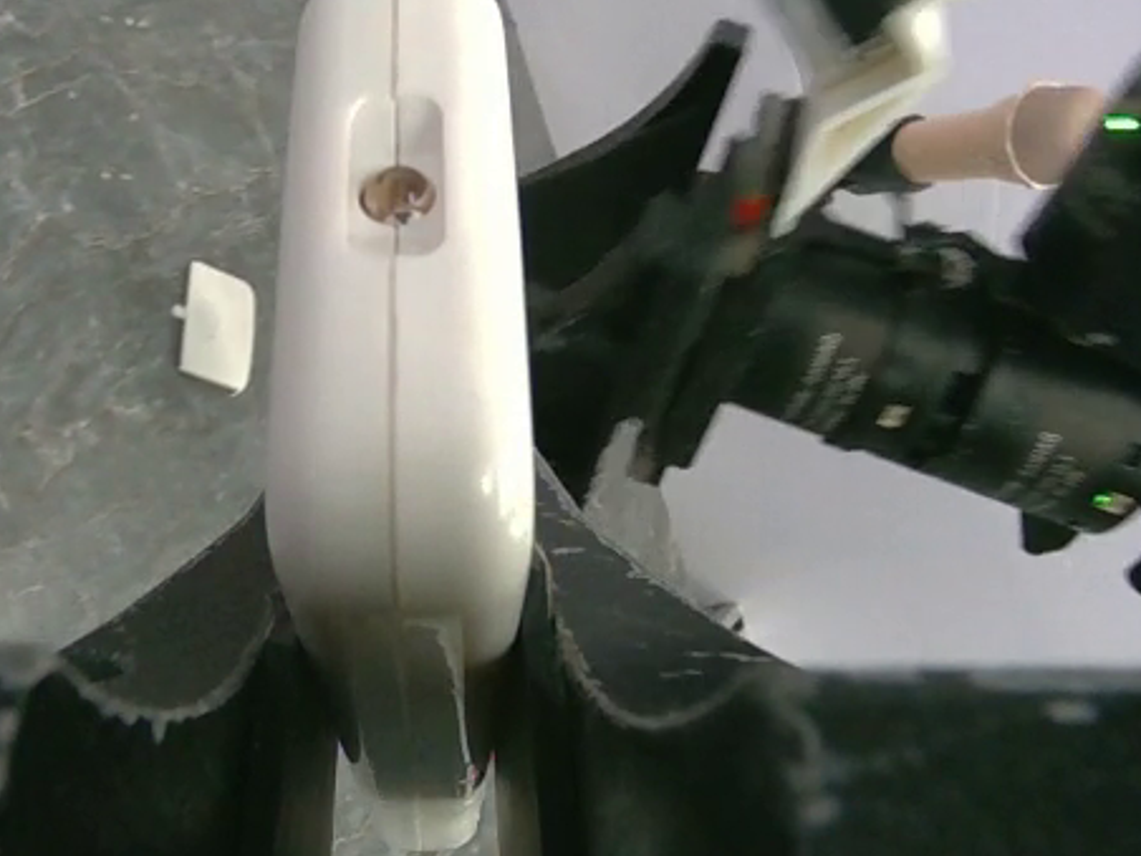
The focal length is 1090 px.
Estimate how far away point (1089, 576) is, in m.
0.705
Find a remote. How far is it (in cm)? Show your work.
Pixel: (400, 291)
Opposite edges: (268, 409), (531, 409)
Apparent size = 531 - 268 = 263 px
Physical size ~ 1.7 cm
Distance = focal length * physical size / apparent size = 1090 * 1.7 / 263 = 7.0 cm
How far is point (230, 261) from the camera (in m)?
0.467
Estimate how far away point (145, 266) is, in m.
0.424
